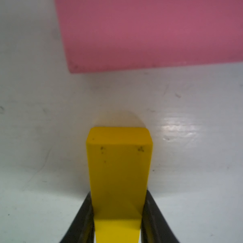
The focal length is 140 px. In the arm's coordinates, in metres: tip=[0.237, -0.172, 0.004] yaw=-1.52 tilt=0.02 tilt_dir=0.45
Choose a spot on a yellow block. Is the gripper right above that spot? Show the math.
Yellow block: pixel (119, 164)
Spot straight below the gripper: (120, 196)
Error right in the image ≈ 0.000 m
Error up in the image ≈ 0.041 m
Image right, in the arm's axes = (cos(yaw), sin(yaw)) = (cos(-1.52), sin(-1.52)) = (0.051, -0.999)
Image up, in the arm's axes = (-sin(yaw), cos(yaw)) = (0.999, 0.051)
Move = error right × image right + error up × image up = 0.000 × (0.051, -0.999) + 0.041 × (0.999, 0.051) = (0.041, 0.002) m
New position = tip + move = (0.237, -0.172) + (0.041, 0.002) = (0.278, -0.170) m
Distance to move = √(0.041² + 0.002²) = 0.041 m
Lined up (within 0.02 m)? 0.041 ≥ 0.02, so no
